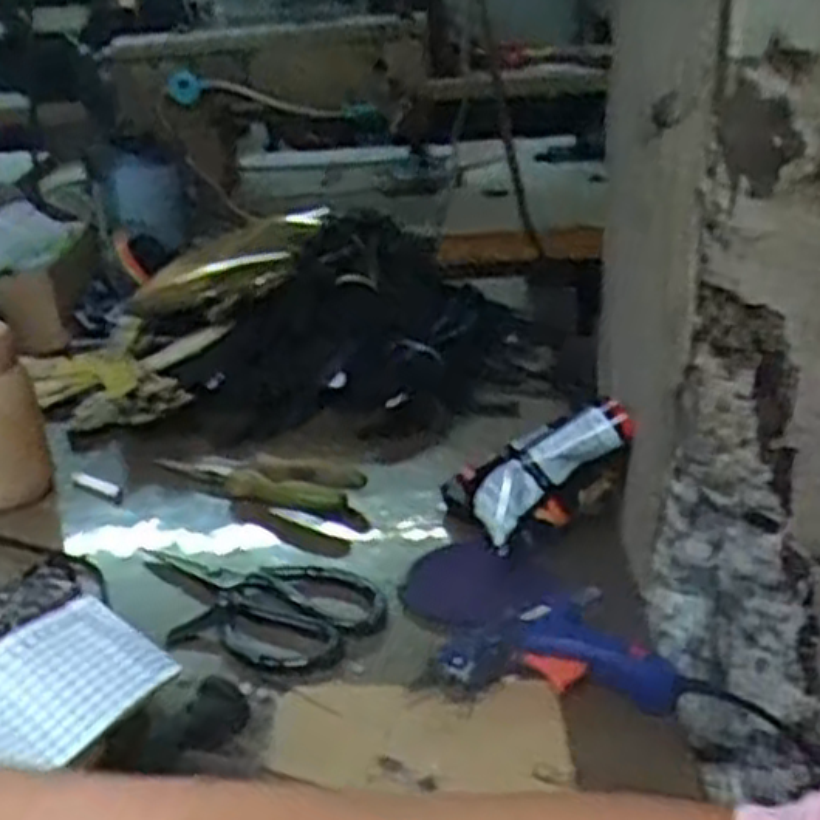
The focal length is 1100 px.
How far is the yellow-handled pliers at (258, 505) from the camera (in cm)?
83.0
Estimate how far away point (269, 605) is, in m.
0.694
